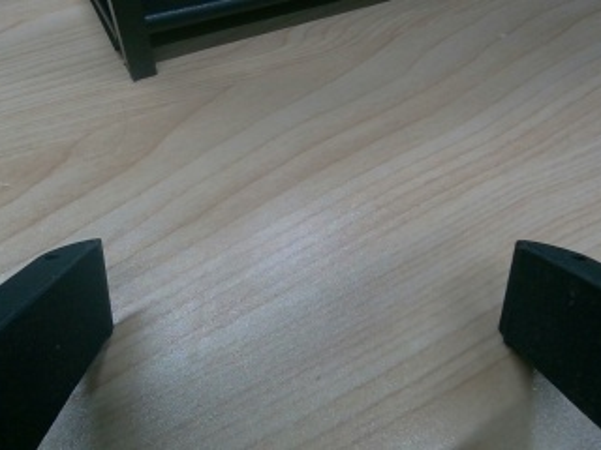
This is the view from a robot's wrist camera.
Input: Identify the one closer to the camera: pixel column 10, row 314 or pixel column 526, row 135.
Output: pixel column 10, row 314
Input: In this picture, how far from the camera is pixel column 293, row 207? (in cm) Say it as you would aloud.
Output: fourteen centimetres
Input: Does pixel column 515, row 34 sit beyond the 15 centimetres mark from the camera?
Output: yes
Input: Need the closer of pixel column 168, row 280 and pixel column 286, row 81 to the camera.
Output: pixel column 168, row 280
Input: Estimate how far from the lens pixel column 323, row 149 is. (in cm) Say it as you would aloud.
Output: fifteen centimetres
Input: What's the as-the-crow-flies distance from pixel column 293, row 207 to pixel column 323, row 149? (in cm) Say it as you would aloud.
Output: three centimetres
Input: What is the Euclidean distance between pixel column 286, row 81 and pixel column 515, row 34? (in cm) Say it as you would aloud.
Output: twelve centimetres
